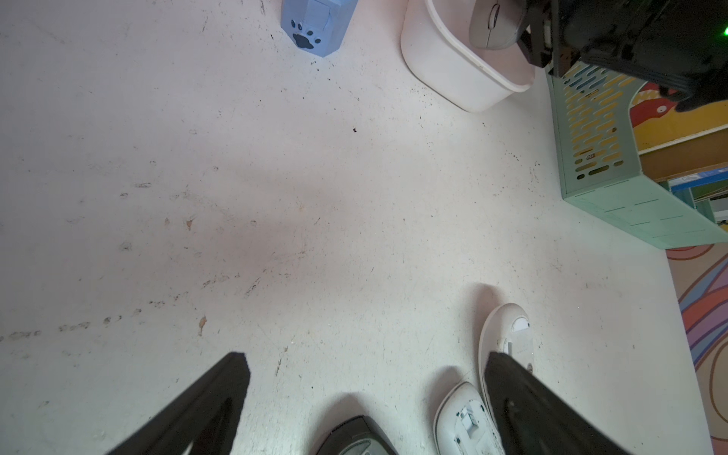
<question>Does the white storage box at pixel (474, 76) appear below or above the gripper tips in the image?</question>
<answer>above</answer>
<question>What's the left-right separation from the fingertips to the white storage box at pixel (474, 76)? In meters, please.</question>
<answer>right: 0.118</answer>
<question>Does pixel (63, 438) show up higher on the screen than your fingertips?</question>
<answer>no</answer>
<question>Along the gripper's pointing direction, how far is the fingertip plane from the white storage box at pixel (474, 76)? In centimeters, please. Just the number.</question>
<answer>25.1</answer>
